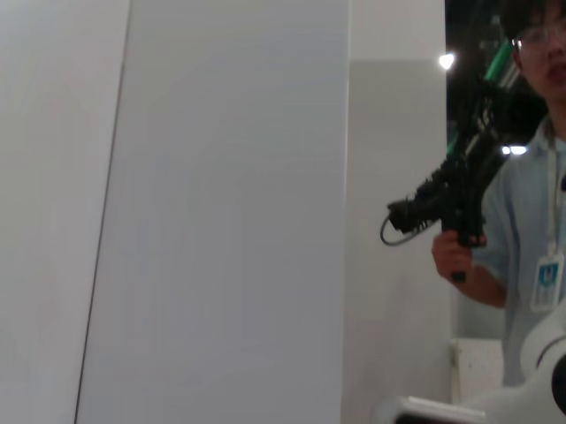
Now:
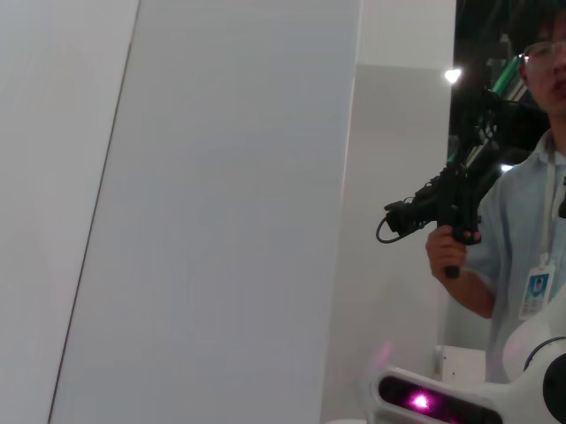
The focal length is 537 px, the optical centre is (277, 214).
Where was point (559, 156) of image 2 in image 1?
[559, 142]
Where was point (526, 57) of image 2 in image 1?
[519, 43]
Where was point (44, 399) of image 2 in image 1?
out of view
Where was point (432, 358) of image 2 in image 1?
[447, 351]
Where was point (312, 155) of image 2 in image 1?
[314, 159]
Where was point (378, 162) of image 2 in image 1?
[379, 156]
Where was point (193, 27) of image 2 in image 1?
[187, 39]
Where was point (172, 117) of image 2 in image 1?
[172, 130]
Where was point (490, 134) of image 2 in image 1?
[487, 121]
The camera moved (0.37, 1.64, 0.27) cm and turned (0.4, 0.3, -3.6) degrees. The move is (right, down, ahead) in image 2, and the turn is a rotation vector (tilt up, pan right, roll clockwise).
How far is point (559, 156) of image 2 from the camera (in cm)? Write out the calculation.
In image 1: (559, 142)
Lens distortion: small
Corrected for the turn = (559, 142) rotated by (-0.4, -0.3, 3.6) degrees = (559, 164)
Shift in y = 164 − 156 = 8 px, too small to triangulate
Estimated depth ≈ 102.0 cm
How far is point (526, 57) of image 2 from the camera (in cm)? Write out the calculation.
In image 1: (519, 43)
Lens distortion: small
Corrected for the turn = (519, 43) rotated by (-0.4, -0.3, 3.6) degrees = (525, 63)
Shift in y = 63 − 57 = 6 px, too small to triangulate
Estimated depth ≈ 102.1 cm
